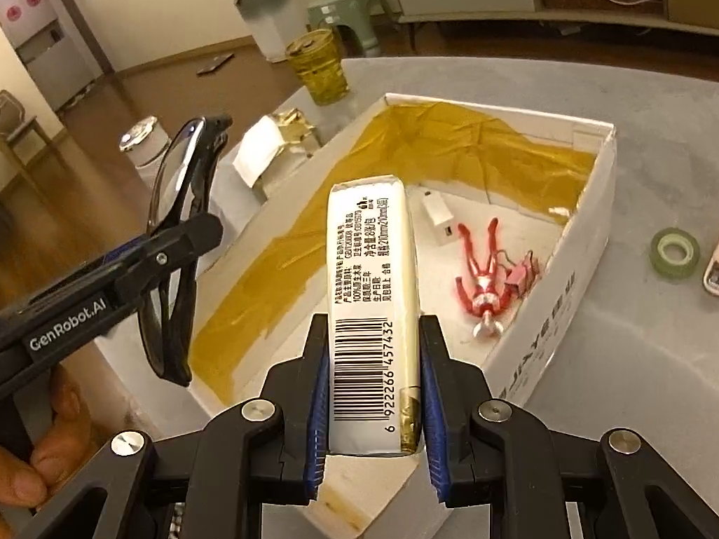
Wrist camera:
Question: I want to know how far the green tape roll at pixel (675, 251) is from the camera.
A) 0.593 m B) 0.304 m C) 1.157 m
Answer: B) 0.304 m

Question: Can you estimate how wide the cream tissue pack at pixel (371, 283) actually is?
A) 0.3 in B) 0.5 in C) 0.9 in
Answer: C) 0.9 in

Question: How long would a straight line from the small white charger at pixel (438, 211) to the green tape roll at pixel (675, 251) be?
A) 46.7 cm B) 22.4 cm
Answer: B) 22.4 cm

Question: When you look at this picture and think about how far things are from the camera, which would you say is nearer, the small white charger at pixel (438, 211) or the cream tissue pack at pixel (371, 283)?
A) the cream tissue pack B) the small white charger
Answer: A) the cream tissue pack

